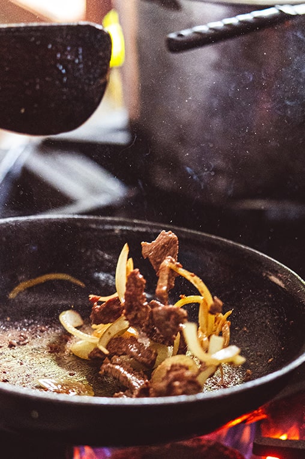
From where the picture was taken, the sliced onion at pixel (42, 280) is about 0.67 meters away.
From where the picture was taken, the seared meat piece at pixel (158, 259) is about 0.58 meters away.
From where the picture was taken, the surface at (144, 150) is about 0.78 meters away.
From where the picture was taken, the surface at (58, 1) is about 0.71 meters away.
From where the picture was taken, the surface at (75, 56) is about 0.59 meters away.
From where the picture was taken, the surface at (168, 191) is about 0.79 meters away.
